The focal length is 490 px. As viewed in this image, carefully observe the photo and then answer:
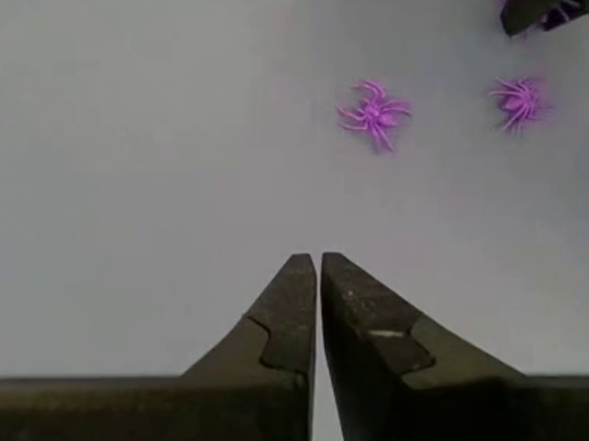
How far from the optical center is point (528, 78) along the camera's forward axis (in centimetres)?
23.3

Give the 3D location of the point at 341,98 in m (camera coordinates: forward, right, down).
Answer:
(0.214, 0.021, -0.054)

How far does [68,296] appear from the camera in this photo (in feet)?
0.63

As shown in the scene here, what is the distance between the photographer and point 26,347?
0.19m

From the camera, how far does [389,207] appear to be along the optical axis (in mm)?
220

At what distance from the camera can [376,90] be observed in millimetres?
217

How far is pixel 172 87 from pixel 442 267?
14.3cm

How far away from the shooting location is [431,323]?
0.07 m

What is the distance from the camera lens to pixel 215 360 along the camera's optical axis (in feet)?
0.21

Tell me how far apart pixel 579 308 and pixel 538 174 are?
6.8cm

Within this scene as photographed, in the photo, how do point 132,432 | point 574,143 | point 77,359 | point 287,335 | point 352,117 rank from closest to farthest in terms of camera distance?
point 132,432 → point 287,335 → point 77,359 → point 352,117 → point 574,143

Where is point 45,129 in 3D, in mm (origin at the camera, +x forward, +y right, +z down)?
(188, -99, -36)

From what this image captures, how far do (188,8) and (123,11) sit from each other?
0.087 feet

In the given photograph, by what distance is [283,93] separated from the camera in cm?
20.8

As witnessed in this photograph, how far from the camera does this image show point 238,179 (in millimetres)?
205

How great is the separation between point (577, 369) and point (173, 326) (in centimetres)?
19.3

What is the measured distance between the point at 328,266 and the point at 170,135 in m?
0.12

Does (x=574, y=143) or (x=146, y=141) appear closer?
(x=146, y=141)

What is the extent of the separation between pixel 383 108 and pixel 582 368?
158 millimetres

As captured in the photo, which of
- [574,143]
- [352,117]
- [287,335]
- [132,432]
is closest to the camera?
[132,432]

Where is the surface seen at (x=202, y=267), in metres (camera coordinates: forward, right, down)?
(0.203, -0.039, 0.020)

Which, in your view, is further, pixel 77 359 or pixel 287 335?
pixel 77 359

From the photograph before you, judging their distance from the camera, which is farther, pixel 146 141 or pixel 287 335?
pixel 146 141
